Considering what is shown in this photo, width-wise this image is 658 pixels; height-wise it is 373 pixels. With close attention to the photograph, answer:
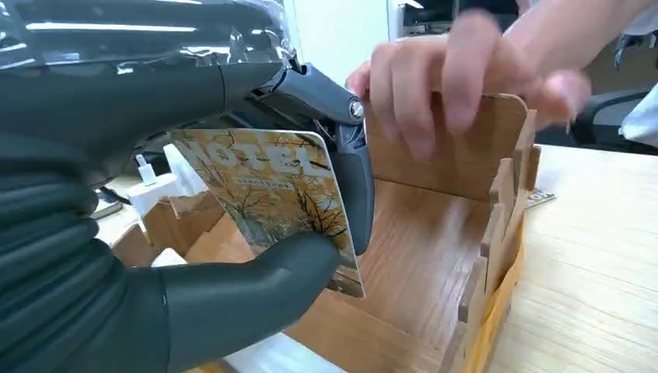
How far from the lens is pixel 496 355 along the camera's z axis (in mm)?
196

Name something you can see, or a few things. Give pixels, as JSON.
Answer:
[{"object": "yellow card", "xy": [275, 198]}]
